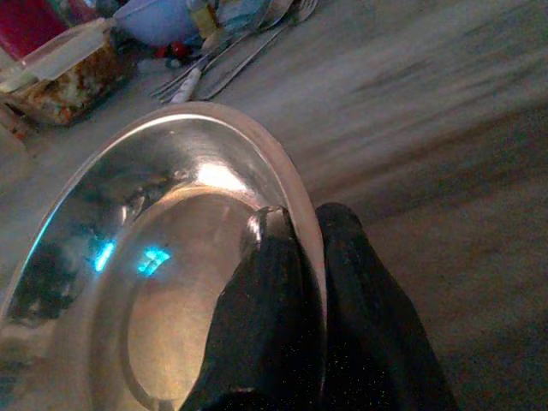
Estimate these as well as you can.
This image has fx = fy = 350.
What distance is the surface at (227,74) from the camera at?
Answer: 305mm
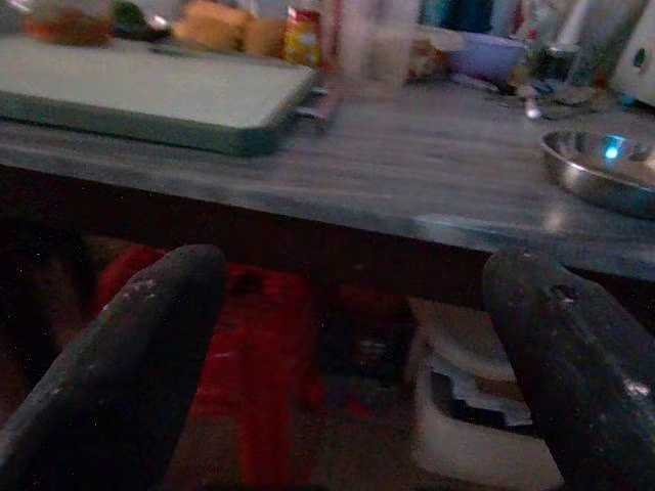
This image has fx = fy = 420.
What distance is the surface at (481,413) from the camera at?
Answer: 686mm
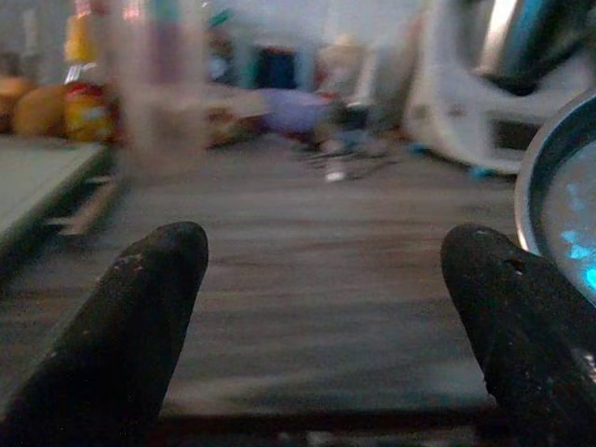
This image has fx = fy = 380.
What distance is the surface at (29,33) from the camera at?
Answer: 594mm
